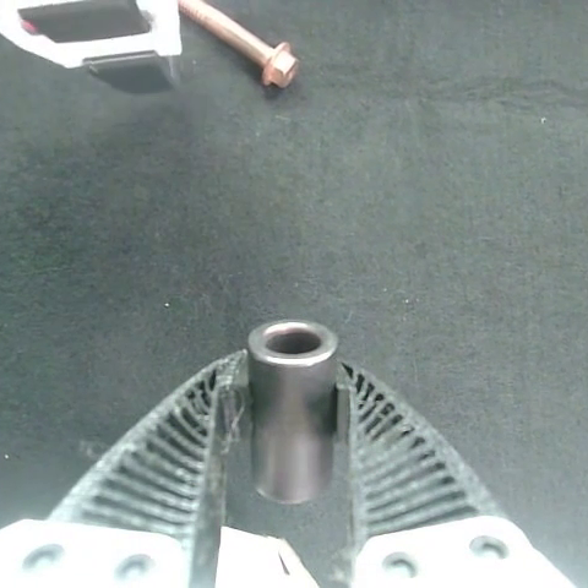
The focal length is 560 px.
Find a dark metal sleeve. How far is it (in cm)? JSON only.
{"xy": [292, 410], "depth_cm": 12.1}
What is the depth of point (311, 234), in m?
0.253
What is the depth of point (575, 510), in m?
0.250
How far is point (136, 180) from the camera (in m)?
0.245
